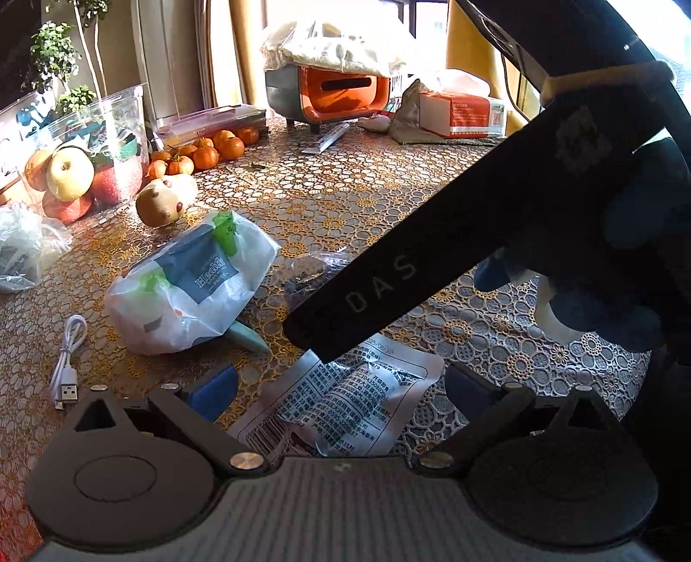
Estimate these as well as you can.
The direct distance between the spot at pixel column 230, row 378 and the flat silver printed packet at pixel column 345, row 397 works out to 52 mm.
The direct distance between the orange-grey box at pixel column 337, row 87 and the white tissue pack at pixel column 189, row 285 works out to 440 mm.
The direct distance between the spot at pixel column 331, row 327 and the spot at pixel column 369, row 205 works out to 239 mm.
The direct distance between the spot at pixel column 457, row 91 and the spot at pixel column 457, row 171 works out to 193 mm.
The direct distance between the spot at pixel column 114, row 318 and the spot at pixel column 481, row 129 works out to 552 mm.
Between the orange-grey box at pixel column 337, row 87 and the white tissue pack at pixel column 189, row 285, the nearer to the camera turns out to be the white tissue pack.
